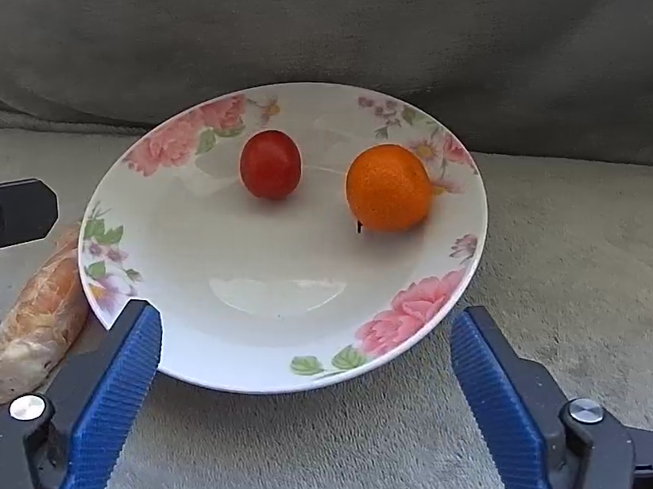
Which object, the red tomato seen at x=269, y=157 or the plate seen at x=269, y=297, has the smaller real-world dimensions? Return JSON. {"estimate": "red tomato"}
Robot gripper fingers open to 2 centimetres: is the tangerine seen at x=388, y=186 too wide to fit between them? Return JSON. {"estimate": true}
To reach the red tomato seen at x=269, y=157 in this image, which way should the plate seen at x=269, y=297 go vertically? Return JSON. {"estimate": "up"}
In the photo, is the plate seen at x=269, y=297 right or left of the tangerine seen at x=388, y=186? Return JSON. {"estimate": "left"}
Is the tangerine seen at x=388, y=186 to the left or right of the red tomato seen at x=269, y=157 in the image? Return JSON. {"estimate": "right"}
Tell me if the tangerine seen at x=388, y=186 is up or down from the plate seen at x=269, y=297 in this photo. Return JSON. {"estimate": "up"}
